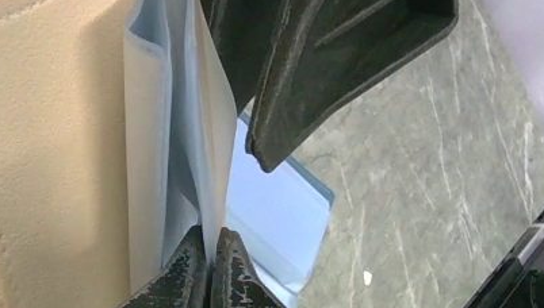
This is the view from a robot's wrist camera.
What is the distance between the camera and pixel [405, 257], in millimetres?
448 mm

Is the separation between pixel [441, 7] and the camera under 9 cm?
No

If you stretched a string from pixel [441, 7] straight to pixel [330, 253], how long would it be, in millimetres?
238 mm

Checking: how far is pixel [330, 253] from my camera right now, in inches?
15.5 in

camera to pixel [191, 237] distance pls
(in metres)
0.131 m

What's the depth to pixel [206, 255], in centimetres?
11.9 cm

